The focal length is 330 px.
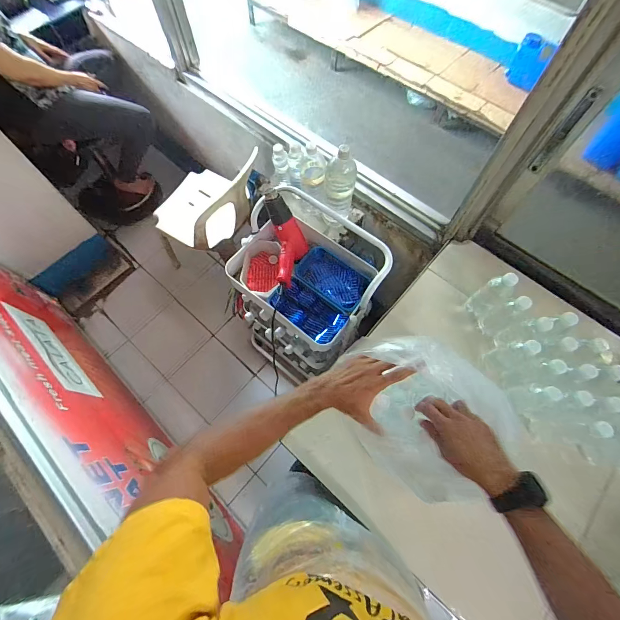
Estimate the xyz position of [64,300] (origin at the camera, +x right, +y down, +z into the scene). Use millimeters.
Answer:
(-1214, -45, 1607)

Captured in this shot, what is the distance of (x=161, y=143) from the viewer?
5.984 ft

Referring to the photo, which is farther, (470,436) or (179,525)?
(470,436)

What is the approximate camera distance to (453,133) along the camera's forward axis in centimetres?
242.8

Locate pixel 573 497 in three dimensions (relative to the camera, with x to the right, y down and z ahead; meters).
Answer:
(0.634, 0.451, 0.783)

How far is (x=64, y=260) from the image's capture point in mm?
1556

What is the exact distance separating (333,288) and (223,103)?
900 mm

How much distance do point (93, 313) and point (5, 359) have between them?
3.268ft

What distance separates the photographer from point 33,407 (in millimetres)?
755

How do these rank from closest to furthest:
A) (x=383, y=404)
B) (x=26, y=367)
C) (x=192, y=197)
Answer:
(x=383, y=404) → (x=26, y=367) → (x=192, y=197)

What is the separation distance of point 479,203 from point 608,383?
0.484 m

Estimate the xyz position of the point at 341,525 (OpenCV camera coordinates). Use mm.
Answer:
(55, 385, 580)

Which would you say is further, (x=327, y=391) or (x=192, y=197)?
(x=192, y=197)

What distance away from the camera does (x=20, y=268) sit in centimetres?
142.8

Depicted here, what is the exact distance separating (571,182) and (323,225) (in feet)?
5.664

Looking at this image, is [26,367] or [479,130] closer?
[26,367]

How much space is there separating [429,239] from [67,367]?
1260mm

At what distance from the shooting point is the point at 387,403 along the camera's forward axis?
0.609 meters

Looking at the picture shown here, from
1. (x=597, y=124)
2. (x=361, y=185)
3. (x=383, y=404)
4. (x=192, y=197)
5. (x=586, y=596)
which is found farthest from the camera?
(x=597, y=124)

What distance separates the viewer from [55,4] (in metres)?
1.537

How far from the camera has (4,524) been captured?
2.953 ft

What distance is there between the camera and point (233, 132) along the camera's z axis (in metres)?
1.331

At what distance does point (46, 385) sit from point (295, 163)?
942 mm
